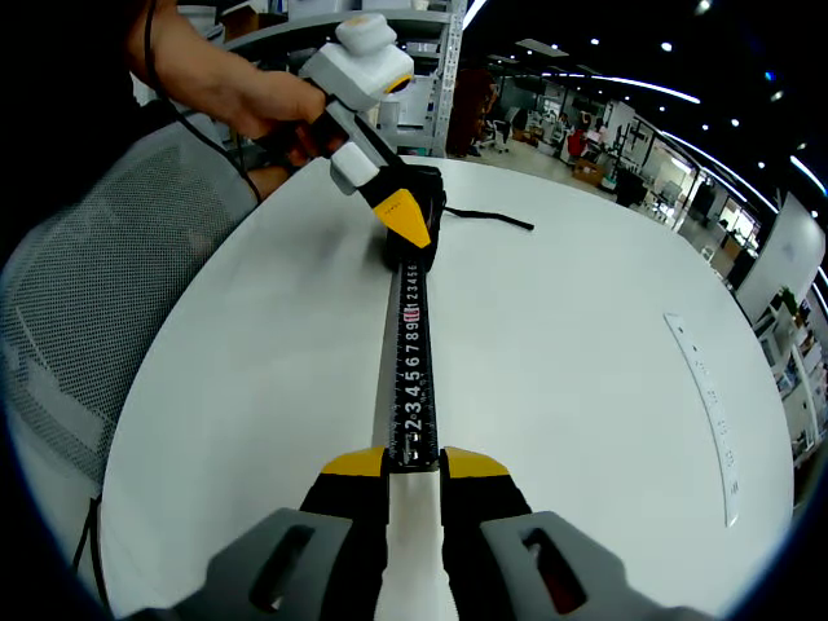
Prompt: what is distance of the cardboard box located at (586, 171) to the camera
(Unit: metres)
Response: 3.299 m

